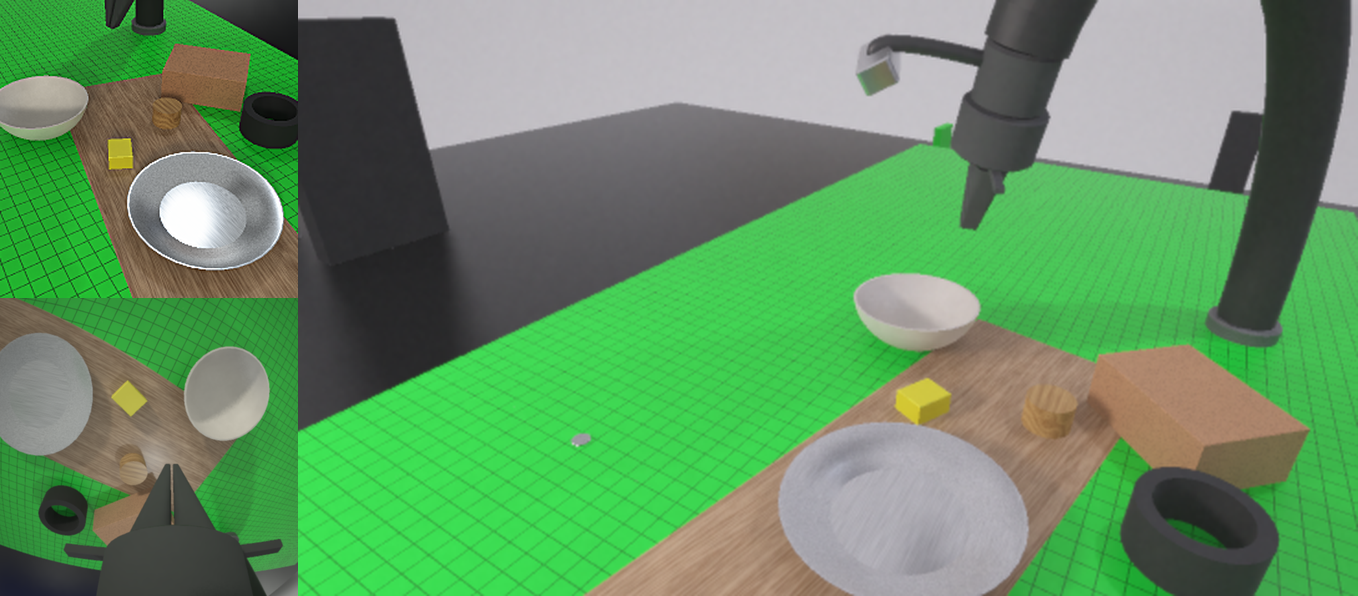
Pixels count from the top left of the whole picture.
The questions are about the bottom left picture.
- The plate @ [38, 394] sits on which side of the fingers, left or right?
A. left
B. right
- A
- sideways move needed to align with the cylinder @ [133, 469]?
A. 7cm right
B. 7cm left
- B
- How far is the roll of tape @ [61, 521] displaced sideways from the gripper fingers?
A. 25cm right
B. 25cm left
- B
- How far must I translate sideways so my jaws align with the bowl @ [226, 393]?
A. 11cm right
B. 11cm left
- A
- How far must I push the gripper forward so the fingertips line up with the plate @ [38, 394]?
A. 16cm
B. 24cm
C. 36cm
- A
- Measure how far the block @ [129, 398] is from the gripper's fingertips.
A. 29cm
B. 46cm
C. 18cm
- C
